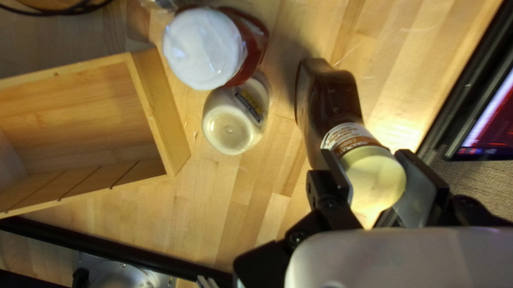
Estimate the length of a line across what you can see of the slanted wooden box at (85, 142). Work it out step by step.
Physical size: about 14.7 cm
Opposite edges: (67, 65), (97, 194)
Size in the image = sqrt((97 - 67)^2 + (194 - 65)^2) = 132 px
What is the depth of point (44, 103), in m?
0.372
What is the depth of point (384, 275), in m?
0.068
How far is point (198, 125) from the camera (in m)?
0.373
